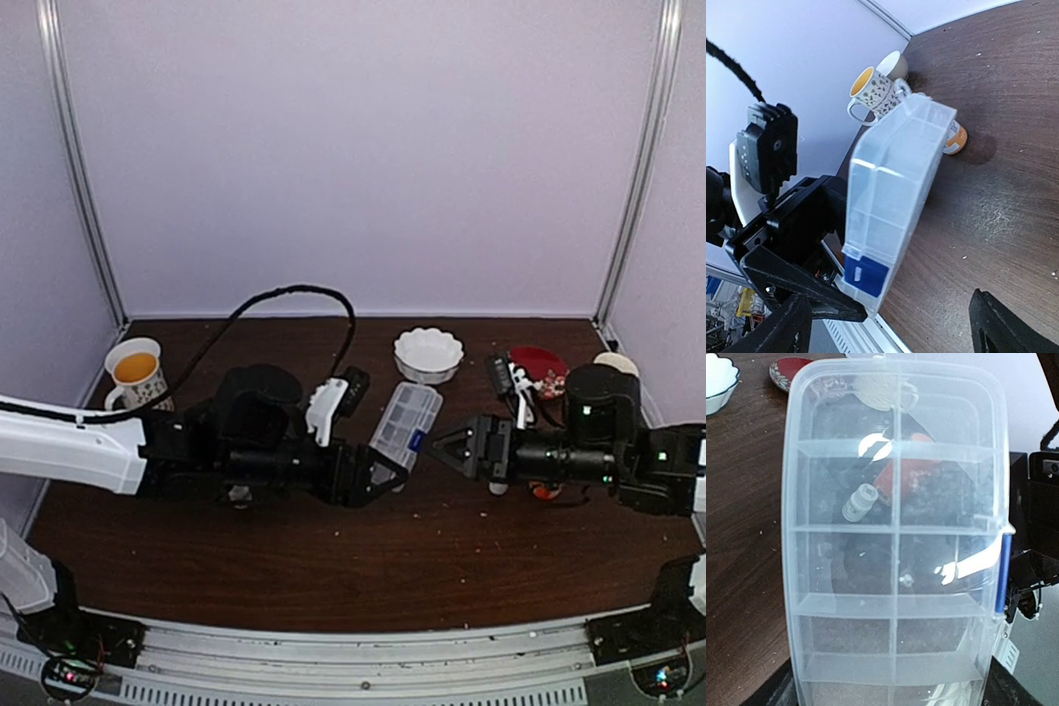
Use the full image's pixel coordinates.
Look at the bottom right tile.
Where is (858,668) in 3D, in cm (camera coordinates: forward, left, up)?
(7.2, 0.8, -4.2)

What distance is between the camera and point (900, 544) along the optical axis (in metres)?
0.069

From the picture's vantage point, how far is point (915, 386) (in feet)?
0.209

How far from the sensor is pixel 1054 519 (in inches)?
5.64

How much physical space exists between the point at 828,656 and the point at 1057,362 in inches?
6.70

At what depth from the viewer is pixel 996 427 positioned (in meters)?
0.065

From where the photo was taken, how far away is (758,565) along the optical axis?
0.821 feet

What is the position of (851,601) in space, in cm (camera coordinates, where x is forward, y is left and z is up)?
(7.1, 0.9, -2.0)

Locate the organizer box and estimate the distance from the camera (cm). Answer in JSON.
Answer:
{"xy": [893, 535], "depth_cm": 6.9}

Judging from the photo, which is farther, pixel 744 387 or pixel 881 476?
pixel 744 387

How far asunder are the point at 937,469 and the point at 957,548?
0.022 meters

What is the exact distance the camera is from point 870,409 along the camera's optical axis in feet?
0.211

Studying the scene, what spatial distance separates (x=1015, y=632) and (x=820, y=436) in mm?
465

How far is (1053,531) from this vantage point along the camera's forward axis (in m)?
0.143

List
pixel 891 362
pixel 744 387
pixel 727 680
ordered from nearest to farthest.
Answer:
pixel 891 362 < pixel 727 680 < pixel 744 387

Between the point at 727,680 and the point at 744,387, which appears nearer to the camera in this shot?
the point at 727,680

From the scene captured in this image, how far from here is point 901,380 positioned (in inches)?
2.49
